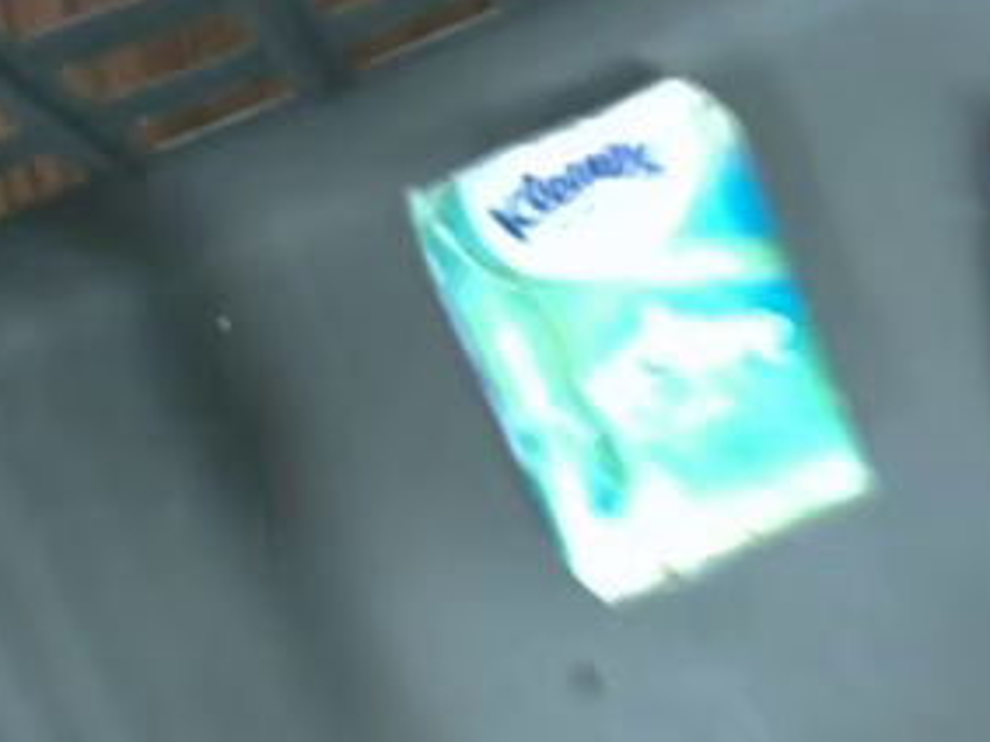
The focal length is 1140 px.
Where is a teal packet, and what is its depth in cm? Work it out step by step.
Location: (599, 236)
Endpoints: (555, 131), (736, 548)
Span in pixels = √((736 − 555)² + (548 − 131)²) = 455 px
Physical span ≈ 7.4 cm
Depth = focal length × physical span ÷ span in pixels = 1140 × 7.4 ÷ 455 = 18.5 cm
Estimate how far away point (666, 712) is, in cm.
21.9
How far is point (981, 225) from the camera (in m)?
0.213
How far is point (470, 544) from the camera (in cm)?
21.4
